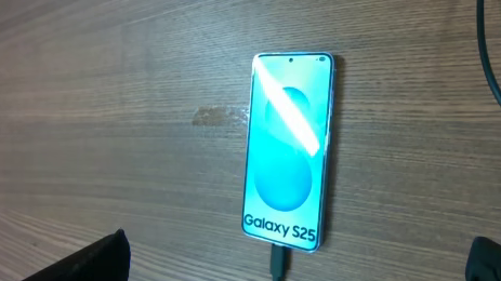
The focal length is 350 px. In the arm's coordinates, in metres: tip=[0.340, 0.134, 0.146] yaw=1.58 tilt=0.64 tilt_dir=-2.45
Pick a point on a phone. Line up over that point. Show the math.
Phone: at (291, 102)
Going straight down, the gripper lands at: (398, 187)
Error right in the image ~ -0.078 m
Error up in the image ~ 0.061 m
Image right, in the arm's axes = (cos(yaw), sin(yaw)) = (cos(1.58), sin(1.58)) = (-0.009, 1.000)
Image up, in the arm's axes = (-sin(yaw), cos(yaw)) = (-1.000, -0.009)
Move = error right * image right + error up * image up = -0.078 * (-0.009, 1.000) + 0.061 * (-1.000, -0.009) = (-0.060, -0.079) m
Target = tip + move = (0.340, 0.134) + (-0.060, -0.079) = (0.280, 0.055) m
Distance to move = sqrt((-0.060)**2 + (-0.079)**2) = 0.099 m
Already lined up (within 0.02 m)? 0.099 >= 0.02, so no
